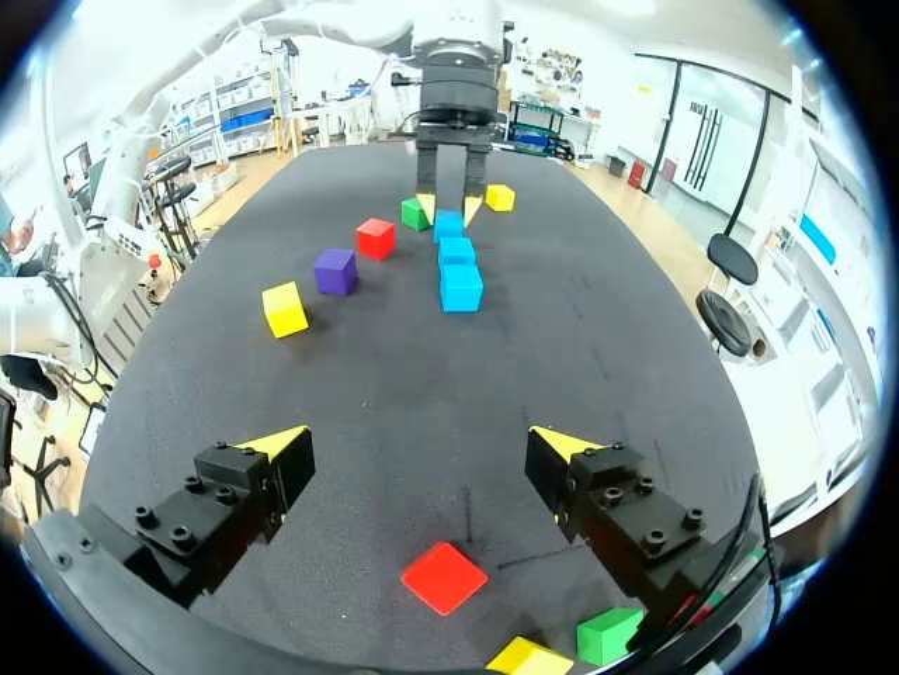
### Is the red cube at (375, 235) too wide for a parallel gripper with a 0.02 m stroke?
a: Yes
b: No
a

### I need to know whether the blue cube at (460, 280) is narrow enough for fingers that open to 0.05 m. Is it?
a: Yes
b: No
a

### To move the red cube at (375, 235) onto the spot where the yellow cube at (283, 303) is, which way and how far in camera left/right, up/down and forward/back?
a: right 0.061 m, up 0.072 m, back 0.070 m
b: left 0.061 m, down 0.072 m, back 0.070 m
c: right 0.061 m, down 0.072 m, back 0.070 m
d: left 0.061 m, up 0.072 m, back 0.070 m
b

